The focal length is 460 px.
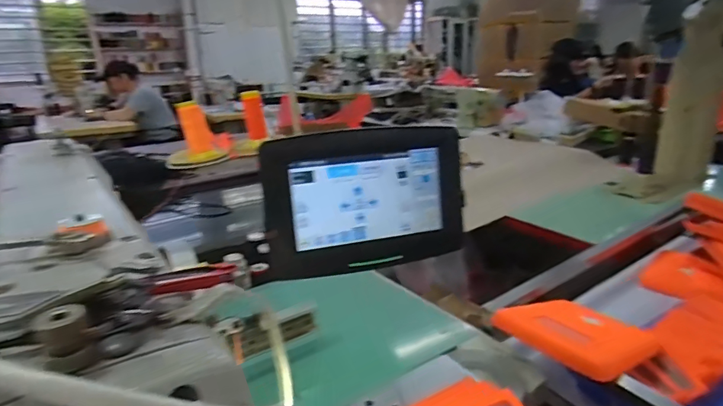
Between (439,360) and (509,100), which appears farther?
(509,100)

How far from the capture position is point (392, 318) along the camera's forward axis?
0.642m

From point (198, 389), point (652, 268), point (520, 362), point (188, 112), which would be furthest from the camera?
point (652, 268)

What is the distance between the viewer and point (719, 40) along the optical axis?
153.4 centimetres

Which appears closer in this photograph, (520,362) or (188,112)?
(520,362)

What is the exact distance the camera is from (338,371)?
608 millimetres

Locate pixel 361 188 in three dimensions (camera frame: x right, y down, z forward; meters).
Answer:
(0.000, -0.014, 0.453)

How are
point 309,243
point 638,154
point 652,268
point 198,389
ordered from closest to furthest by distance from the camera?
point 198,389 < point 309,243 < point 652,268 < point 638,154

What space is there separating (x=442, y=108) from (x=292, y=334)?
222.5 centimetres

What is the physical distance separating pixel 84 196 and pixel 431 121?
7.041 feet

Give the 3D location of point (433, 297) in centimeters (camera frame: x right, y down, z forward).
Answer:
(20.7, 27.0, 132.2)

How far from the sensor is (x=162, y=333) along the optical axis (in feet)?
0.643

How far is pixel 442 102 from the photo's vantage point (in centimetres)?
264.9

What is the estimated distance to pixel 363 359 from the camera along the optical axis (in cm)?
61.2

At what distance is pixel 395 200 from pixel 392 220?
21mm

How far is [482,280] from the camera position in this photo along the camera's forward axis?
1378 mm

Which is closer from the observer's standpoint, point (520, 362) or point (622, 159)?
point (520, 362)

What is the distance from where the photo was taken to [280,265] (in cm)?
44.0

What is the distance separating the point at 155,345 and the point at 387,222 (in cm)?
29.9

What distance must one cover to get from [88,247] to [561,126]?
7.303ft

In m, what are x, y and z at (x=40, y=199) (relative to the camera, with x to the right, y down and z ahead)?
(-0.389, -0.004, 0.560)

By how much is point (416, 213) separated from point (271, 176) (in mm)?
151

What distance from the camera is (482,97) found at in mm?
2502
